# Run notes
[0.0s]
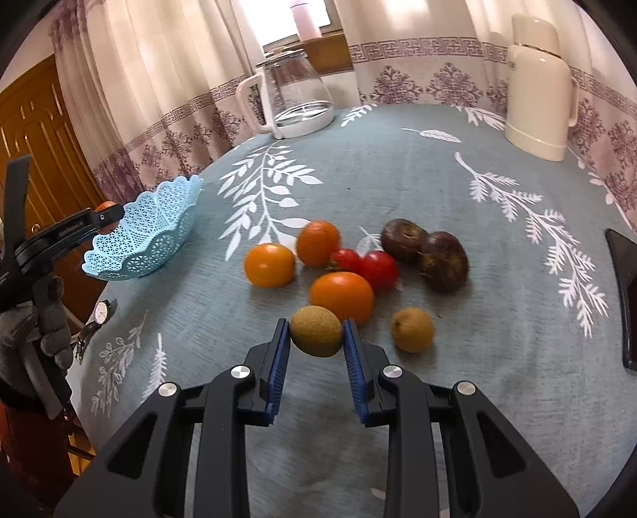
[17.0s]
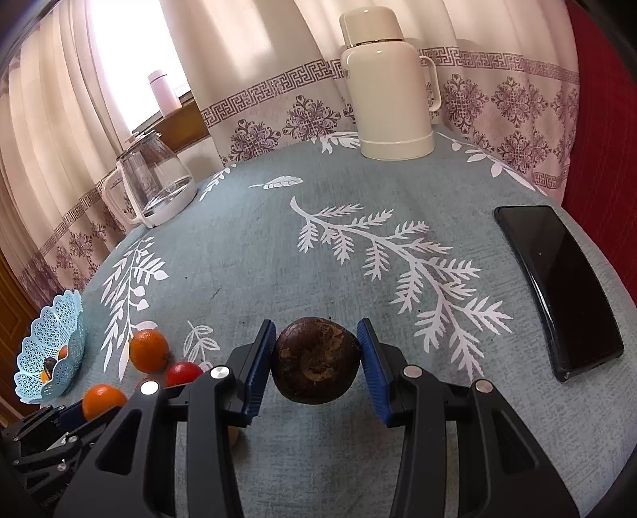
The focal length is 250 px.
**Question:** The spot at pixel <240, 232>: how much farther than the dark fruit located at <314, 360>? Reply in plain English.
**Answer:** Relative to the camera, the spot at pixel <240, 232> is deeper than the dark fruit located at <314, 360> by 19.2cm.

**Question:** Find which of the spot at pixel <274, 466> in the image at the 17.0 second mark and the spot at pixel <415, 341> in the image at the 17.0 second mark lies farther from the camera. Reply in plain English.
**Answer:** Comparing the spot at pixel <415, 341> in the image at the 17.0 second mark and the spot at pixel <274, 466> in the image at the 17.0 second mark, the more distant object is the spot at pixel <415, 341> in the image at the 17.0 second mark.

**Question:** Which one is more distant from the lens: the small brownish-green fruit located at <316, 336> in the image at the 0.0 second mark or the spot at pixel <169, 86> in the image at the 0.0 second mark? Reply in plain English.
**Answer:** Between the small brownish-green fruit located at <316, 336> in the image at the 0.0 second mark and the spot at pixel <169, 86> in the image at the 0.0 second mark, the one lying at greater depth is the spot at pixel <169, 86> in the image at the 0.0 second mark.

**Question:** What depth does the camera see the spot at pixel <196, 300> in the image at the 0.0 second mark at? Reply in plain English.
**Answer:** The range from the camera to the spot at pixel <196, 300> in the image at the 0.0 second mark is 21.9cm.

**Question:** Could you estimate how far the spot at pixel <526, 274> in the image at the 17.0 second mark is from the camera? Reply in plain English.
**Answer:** The estimated depth of the spot at pixel <526, 274> in the image at the 17.0 second mark from the camera is 13.2cm.

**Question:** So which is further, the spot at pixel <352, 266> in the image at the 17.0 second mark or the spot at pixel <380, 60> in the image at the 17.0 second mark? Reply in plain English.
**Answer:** Of the spot at pixel <352, 266> in the image at the 17.0 second mark and the spot at pixel <380, 60> in the image at the 17.0 second mark, the more distant from the viewpoint is the spot at pixel <380, 60> in the image at the 17.0 second mark.

